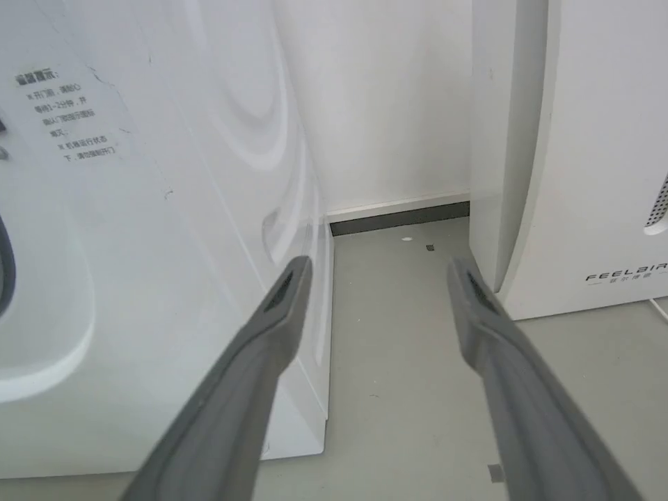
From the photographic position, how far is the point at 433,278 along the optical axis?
68.0 cm

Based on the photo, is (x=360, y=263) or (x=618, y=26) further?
(x=360, y=263)

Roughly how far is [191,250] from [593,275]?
0.527 metres

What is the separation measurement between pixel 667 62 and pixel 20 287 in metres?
0.602

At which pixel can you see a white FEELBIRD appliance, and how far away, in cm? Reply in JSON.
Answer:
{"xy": [626, 174], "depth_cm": 34.9}

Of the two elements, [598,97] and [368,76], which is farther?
[368,76]

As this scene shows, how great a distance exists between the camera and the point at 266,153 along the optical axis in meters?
0.415

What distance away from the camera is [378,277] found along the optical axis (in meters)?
0.720

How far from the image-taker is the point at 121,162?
0.660ft

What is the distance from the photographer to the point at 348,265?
0.777 meters

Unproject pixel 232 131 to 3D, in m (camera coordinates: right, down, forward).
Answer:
(-0.091, -0.107, 0.320)

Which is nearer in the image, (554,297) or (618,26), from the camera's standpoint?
(618,26)

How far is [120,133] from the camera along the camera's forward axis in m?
0.191

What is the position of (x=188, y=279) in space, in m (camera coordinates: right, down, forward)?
(-0.102, 0.021, 0.255)

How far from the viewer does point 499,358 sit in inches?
2.96

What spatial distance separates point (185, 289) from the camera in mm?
262

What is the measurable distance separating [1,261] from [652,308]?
81.3cm

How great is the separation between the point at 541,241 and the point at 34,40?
0.492 m
